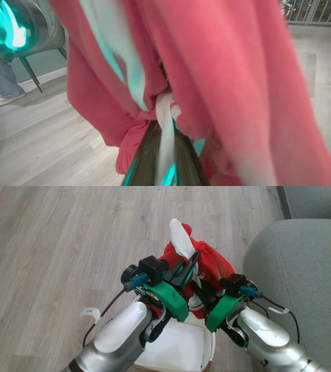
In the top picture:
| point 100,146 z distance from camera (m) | 0.86 |
